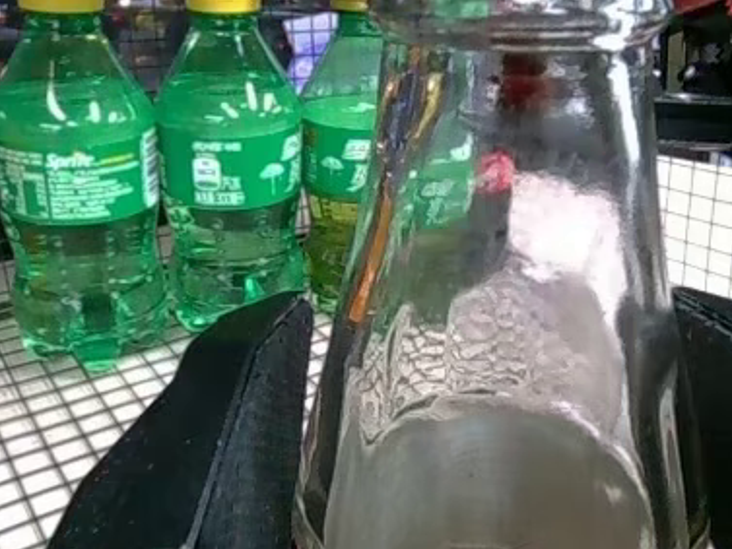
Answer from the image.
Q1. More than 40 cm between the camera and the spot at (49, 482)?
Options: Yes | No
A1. No

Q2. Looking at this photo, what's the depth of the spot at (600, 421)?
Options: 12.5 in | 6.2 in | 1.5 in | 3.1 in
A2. 3.1 in

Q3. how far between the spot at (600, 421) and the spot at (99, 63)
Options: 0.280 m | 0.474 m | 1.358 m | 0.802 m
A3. 0.280 m

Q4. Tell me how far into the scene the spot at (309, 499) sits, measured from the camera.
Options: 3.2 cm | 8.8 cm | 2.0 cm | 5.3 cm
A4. 8.8 cm

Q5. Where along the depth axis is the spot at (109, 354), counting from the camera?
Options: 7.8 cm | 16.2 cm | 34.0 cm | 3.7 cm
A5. 34.0 cm

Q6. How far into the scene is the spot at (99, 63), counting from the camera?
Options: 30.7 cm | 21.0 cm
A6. 30.7 cm

